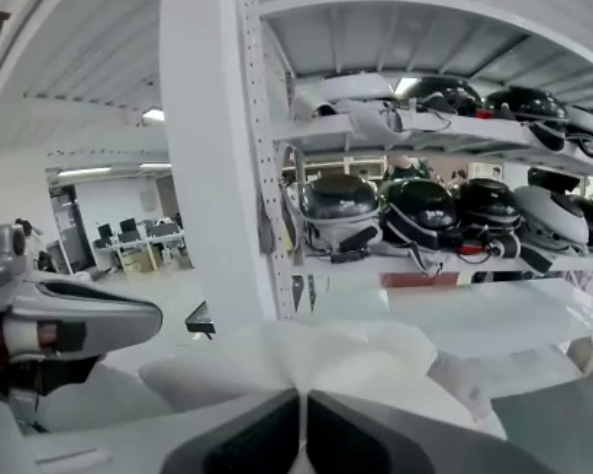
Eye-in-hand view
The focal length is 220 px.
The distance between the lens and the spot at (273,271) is 75 cm.
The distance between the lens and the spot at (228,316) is 68 cm.
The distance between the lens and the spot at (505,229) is 61 cm.
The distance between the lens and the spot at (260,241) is 67 cm.
